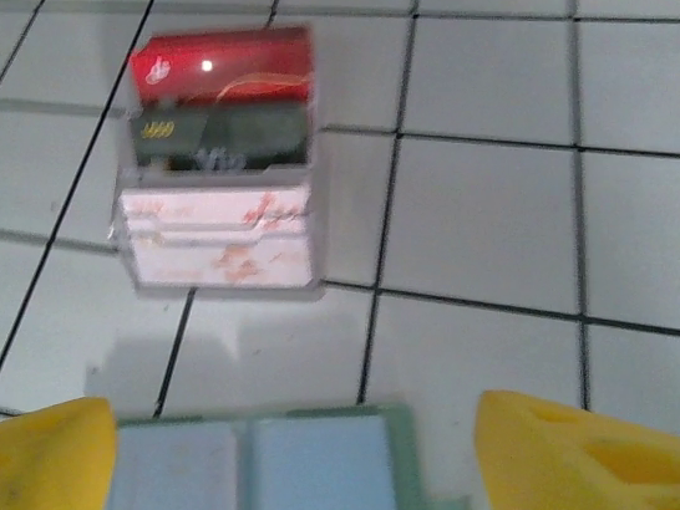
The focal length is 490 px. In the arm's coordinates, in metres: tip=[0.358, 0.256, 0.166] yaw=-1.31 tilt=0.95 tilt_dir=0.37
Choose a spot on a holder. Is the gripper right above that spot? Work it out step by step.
Holder: at (314, 465)
Spot straight below the gripper: (340, 463)
Gap right in the image ~ -0.012 m
Gap up in the image ~ -0.001 m
Image right, in the arm's axes = (cos(yaw), sin(yaw)) = (cos(-1.31), sin(-1.31)) = (0.258, -0.966)
Image up, in the arm's axes = (-sin(yaw), cos(yaw)) = (0.966, 0.258)
Move = gap right * image right + gap up * image up = -0.012 * (0.258, -0.966) + (-0.001) * (0.966, 0.258) = (-0.004, 0.011) m
New position = tip + move = (0.358, 0.256) + (-0.004, 0.011) = (0.354, 0.267) m
Distance to move = sqrt((-0.004)**2 + 0.011**2) = 0.012 m
Lined up (within 0.02 m)? 0.012 < 0.02, so yes
